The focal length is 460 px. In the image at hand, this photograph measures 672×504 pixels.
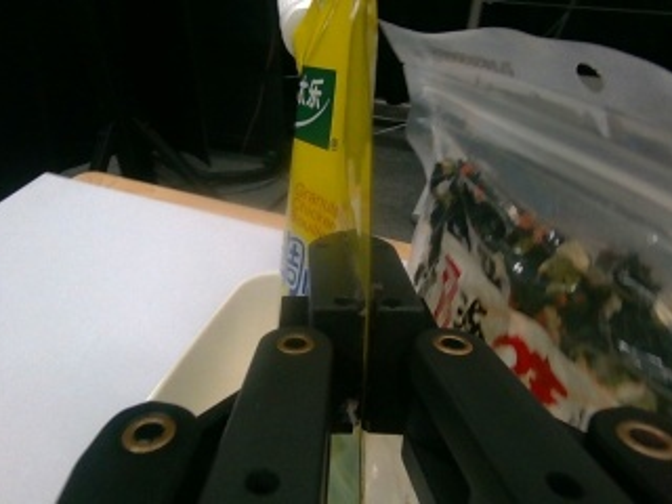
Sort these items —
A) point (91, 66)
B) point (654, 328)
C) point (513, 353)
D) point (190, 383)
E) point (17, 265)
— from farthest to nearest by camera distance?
point (91, 66) → point (17, 265) → point (190, 383) → point (513, 353) → point (654, 328)

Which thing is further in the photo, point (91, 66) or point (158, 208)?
point (91, 66)

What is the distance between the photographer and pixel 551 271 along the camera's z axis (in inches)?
5.00

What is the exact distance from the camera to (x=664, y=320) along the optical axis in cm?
10.1

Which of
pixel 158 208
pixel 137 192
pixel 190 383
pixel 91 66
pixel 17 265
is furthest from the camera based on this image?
pixel 91 66

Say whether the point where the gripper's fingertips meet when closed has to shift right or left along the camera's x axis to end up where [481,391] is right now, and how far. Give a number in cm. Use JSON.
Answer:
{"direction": "right", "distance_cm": 1.9}

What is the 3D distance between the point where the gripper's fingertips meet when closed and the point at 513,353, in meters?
0.064

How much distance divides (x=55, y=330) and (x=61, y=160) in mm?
1192

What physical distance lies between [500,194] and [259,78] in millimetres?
1393

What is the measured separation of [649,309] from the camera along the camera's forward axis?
0.340 feet

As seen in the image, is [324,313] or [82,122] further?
[82,122]

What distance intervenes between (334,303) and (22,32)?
4.693ft

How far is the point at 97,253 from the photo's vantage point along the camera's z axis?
1.369ft

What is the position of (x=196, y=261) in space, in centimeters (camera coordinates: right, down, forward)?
(-12.9, 0.9, 41.4)

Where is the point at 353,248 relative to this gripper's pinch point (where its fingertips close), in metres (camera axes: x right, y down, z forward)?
(0.003, -0.007, -0.018)

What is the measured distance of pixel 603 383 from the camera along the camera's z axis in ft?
0.371

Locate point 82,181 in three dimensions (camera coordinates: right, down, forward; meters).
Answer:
(-0.299, -0.083, 0.517)

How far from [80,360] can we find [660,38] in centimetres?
166.2

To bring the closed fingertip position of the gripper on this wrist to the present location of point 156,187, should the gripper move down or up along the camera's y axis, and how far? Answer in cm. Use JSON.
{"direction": "up", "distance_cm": 8.5}

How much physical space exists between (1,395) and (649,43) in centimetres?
171.1

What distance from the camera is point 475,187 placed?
0.161 m

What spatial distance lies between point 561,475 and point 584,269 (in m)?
0.081

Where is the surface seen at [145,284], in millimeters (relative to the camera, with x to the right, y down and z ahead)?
(-167, 29, 390)

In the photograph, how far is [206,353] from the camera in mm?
245

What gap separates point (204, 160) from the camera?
1.581m

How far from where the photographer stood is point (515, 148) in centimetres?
14.0

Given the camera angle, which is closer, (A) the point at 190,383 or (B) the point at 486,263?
(B) the point at 486,263
